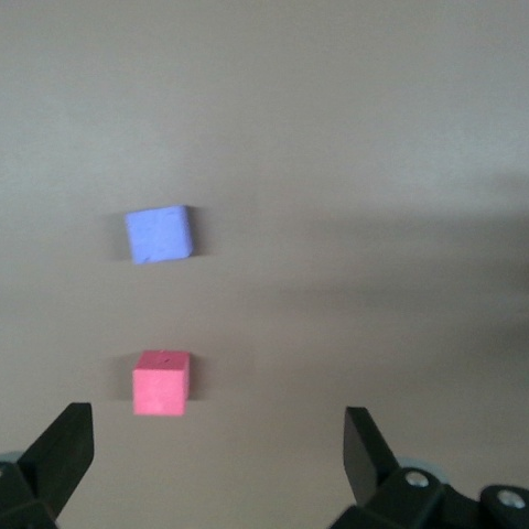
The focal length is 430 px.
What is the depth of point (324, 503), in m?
0.618
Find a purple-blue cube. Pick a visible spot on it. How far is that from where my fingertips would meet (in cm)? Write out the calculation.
Where the fingertips would meet: at (219, 430), depth ~ 16.4 cm
Purple-blue cube: at (157, 235), depth ~ 48.0 cm
Forward = object depth - fingertip depth = 48.0 - 16.4 = 31.6 cm
Right of the fingertips ~ -8.9 cm
Down from the fingertips ~ -10.0 cm
Straight-line distance = sqrt(forward**2 + right**2 + down**2) = sqrt(31.6**2 + (-8.9)**2 + (-10.0)**2) = 34.3 cm
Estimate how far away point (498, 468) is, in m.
0.617
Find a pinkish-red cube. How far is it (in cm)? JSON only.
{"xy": [159, 384], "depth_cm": 51.4}
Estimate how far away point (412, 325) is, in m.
0.572
